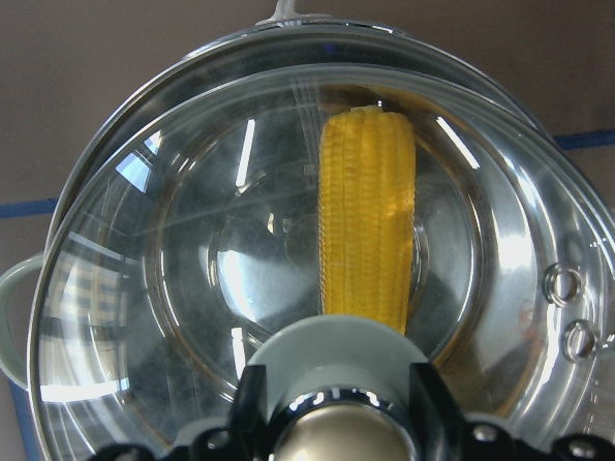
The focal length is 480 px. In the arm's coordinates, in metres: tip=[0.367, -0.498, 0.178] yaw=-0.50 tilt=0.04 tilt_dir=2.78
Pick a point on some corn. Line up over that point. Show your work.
Corn: at (368, 145)
Spot straight below the gripper: (337, 389)
Offset right in the picture ≈ 0.018 m
Offset up in the picture ≈ 0.084 m
Picture right, in the arm's axes = (cos(yaw), sin(yaw)) = (cos(-0.50), sin(-0.50)) = (0.878, -0.479)
Picture up, in the arm's axes = (-sin(yaw), cos(yaw)) = (0.479, 0.878)
Move = offset right * picture right + offset up * picture up = 0.018 * (0.878, -0.479) + 0.084 * (0.479, 0.878) = (0.056, 0.065) m
Goal = tip + move = (0.367, -0.498) + (0.056, 0.065) = (0.423, -0.433) m
Length of the move = sqrt(0.056^2 + 0.065^2) = 0.086 m
Lined up already (within 0.02 m)? 0.086 >= 0.02, so no
